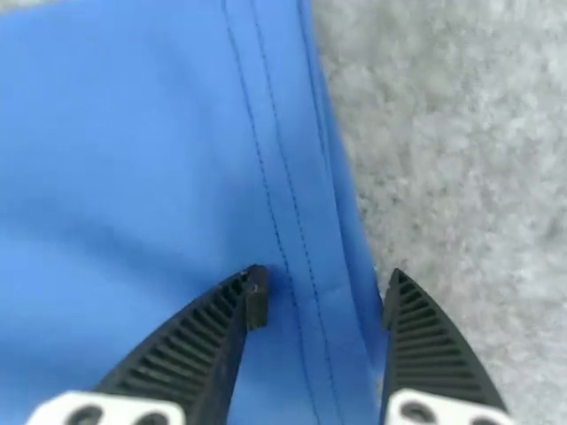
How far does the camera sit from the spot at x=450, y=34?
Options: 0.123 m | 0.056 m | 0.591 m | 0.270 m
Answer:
0.123 m
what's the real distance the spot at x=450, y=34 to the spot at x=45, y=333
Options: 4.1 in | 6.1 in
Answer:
6.1 in
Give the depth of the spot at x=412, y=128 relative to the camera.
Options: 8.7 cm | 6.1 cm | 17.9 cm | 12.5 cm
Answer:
12.5 cm
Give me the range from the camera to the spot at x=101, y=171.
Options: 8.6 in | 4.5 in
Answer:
4.5 in
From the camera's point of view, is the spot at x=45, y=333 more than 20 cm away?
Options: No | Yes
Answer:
No
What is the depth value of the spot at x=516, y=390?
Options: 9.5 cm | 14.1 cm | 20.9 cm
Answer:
14.1 cm
